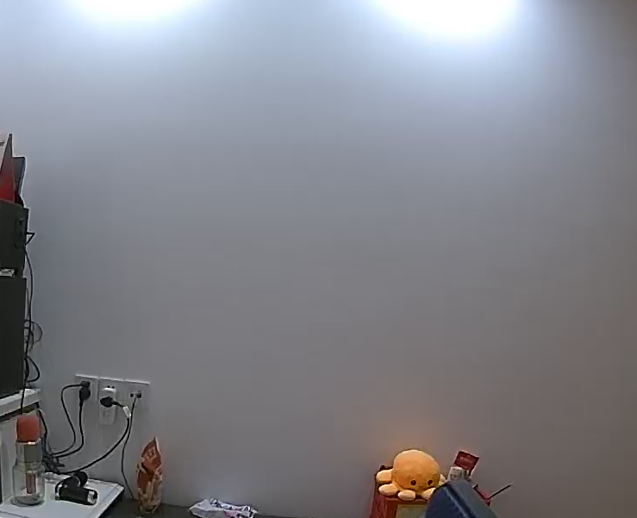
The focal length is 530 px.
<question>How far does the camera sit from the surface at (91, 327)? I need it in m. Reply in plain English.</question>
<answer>The surface at (91, 327) appears at a camera distance of 1.557 metres.</answer>
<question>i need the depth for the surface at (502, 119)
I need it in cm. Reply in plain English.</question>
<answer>Measured from the camera, the surface at (502, 119) is 173.1 centimetres away.</answer>
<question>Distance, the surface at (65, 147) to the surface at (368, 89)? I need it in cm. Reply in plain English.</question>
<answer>The 3D distance between the surface at (65, 147) and the surface at (368, 89) comes to 101.8 centimetres.</answer>
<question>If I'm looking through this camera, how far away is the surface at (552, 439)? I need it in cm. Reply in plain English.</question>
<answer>Along the camera's viewing axis, the surface at (552, 439) is 164.0 centimetres out.</answer>
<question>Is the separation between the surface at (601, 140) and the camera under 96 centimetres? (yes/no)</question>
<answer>no</answer>
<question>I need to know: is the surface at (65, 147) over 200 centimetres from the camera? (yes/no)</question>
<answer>no</answer>
